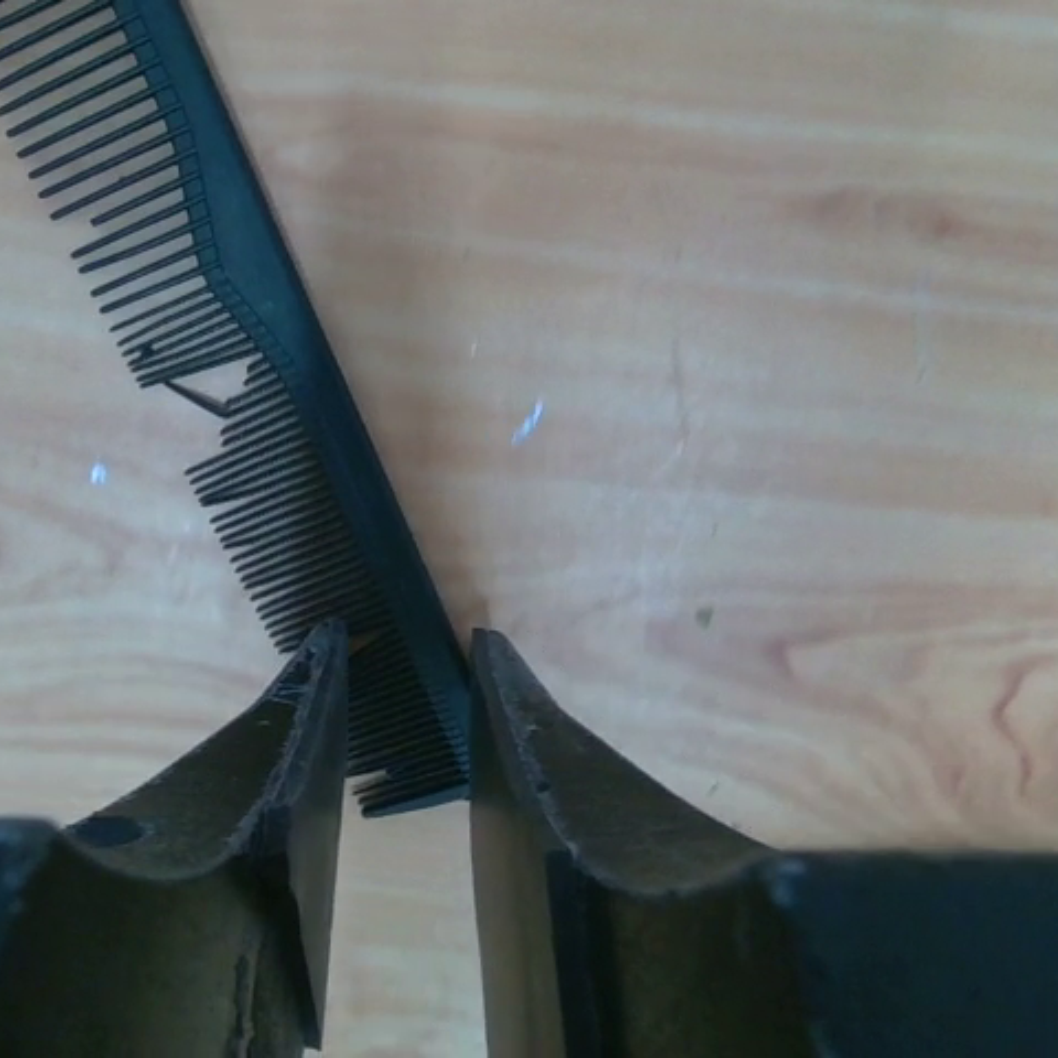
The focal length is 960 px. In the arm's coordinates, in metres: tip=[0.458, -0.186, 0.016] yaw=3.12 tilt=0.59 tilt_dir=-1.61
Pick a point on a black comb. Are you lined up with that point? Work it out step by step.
Black comb: pixel (106, 89)
Going straight down, the gripper lands at: (409, 649)
Gap right in the image ≈ -0.041 m
Gap up in the image ≈ 0.079 m
Image right, in the arm's axes = (cos(yaw), sin(yaw)) = (cos(3.12), sin(3.12)) = (-1.000, 0.022)
Image up, in the arm's axes = (-sin(yaw), cos(yaw)) = (-0.022, -1.000)
Move = gap right × image right + gap up × image up = -0.041 × (-1.000, 0.022) + 0.079 × (-0.022, -1.000) = (0.039, -0.080) m
New position = tip + move = (0.458, -0.186) + (0.039, -0.080) = (0.497, -0.266) m
Distance to move = √(0.039² + (-0.080)²) = 0.089 m
Lined up (within 0.02 m)? 0.089 ≥ 0.02, so no
